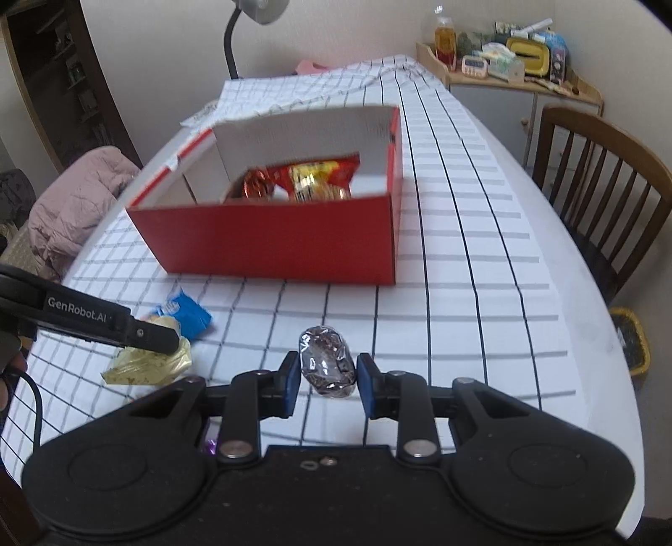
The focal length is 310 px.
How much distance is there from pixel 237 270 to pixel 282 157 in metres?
0.206

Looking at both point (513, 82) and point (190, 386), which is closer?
point (190, 386)

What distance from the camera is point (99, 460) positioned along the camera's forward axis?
0.140 ft

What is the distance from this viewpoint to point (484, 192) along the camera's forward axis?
1.227 feet

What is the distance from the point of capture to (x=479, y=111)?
73.1 cm

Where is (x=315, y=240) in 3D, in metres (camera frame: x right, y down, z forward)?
(-0.013, -0.039, 0.262)

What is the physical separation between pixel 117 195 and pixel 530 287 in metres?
1.286

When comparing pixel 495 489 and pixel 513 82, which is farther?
pixel 513 82

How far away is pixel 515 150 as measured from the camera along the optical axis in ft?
2.666

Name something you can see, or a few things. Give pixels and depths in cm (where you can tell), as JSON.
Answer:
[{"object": "wooden chair", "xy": [601, 198]}, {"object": "pink coat", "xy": [72, 210], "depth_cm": 80.4}, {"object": "dark foil-wrapped snack", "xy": [328, 361], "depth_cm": 13.3}, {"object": "yellow basket", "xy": [630, 340]}]

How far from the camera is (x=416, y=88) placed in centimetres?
69.0

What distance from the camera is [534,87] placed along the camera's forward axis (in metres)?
0.650

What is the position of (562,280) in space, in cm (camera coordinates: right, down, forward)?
(24.7, -0.6, 26.6)

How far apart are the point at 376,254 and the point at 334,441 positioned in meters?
0.155

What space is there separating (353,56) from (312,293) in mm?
1030

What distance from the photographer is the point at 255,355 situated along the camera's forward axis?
0.896 feet

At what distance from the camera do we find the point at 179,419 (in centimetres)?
6.6

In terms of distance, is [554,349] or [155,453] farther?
[554,349]
